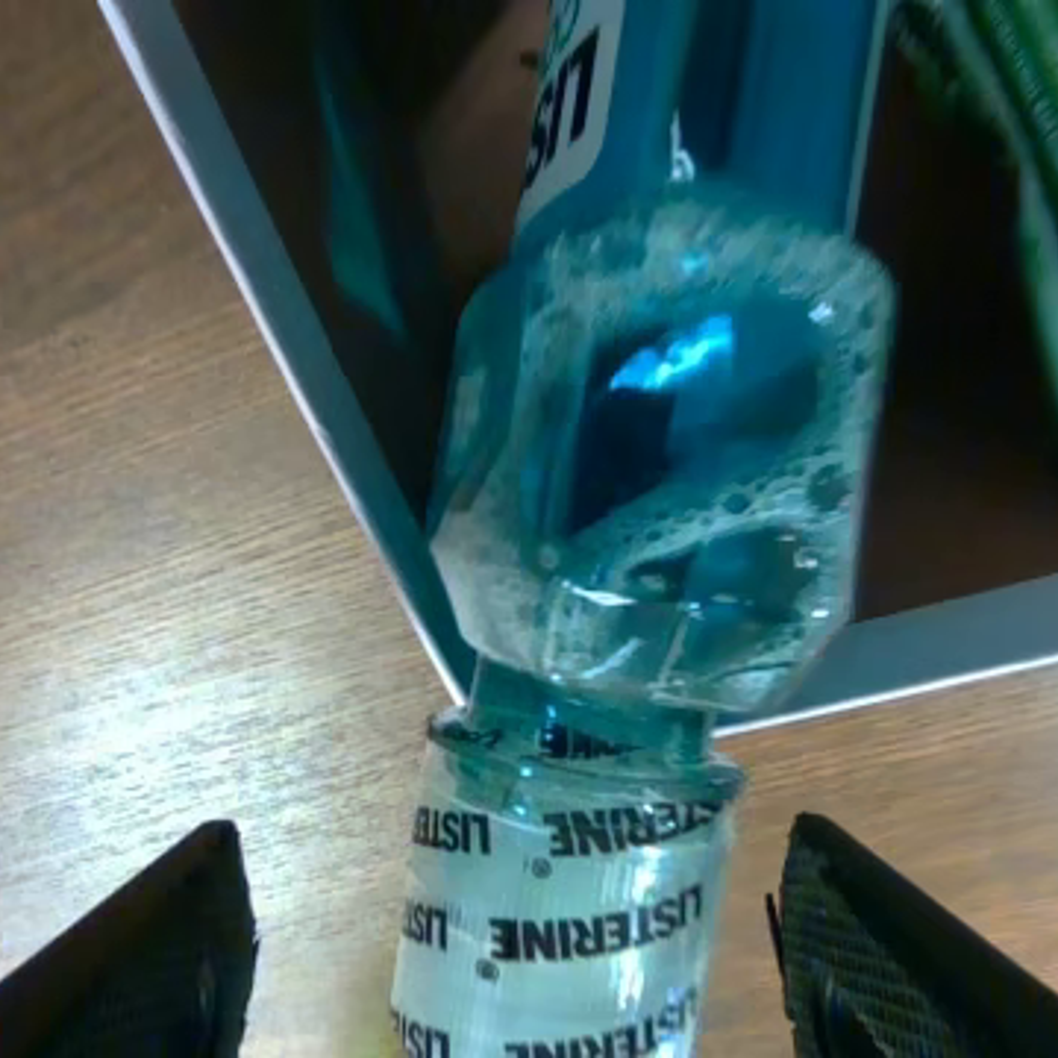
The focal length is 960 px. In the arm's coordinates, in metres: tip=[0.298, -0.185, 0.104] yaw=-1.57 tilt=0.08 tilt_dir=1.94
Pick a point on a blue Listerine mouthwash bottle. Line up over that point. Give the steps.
Blue Listerine mouthwash bottle: at (583, 921)
Where the gripper would land: (515, 866)
Gap right in the picture ≈ 0.007 m
Gap up in the picture ≈ 0.003 m
Picture right, in the arm's axes = (cos(yaw), sin(yaw)) = (cos(-1.57), sin(-1.57)) = (0.001, -1.000)
Picture up, in the arm's axes = (-sin(yaw), cos(yaw)) = (1.000, 0.001)
Move = gap right × picture right + gap up × picture up = 0.007 × (0.001, -1.000) + 0.003 × (1.000, 0.001) = (0.003, -0.007) m
Goal = tip + move = (0.298, -0.185) + (0.003, -0.007) = (0.301, -0.192) m
Distance to move = √(0.003² + (-0.007)²) = 0.008 m
Lined up already (within 0.02 m)? 0.008 < 0.02, so yes
